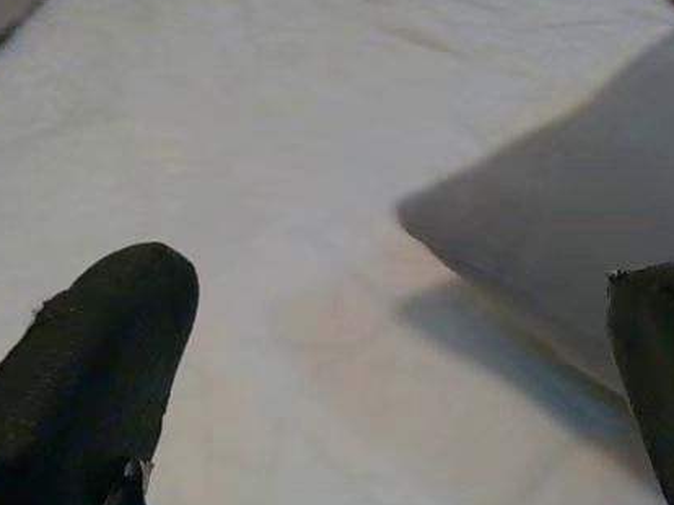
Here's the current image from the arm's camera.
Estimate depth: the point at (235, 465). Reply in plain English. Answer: About 0.309 meters from the camera.
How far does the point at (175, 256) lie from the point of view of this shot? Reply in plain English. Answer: Looks like 0.101 meters.
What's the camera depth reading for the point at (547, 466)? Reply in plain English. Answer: Roughly 0.302 meters.
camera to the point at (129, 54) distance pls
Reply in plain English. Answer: It's roughly 0.665 meters from the lens.
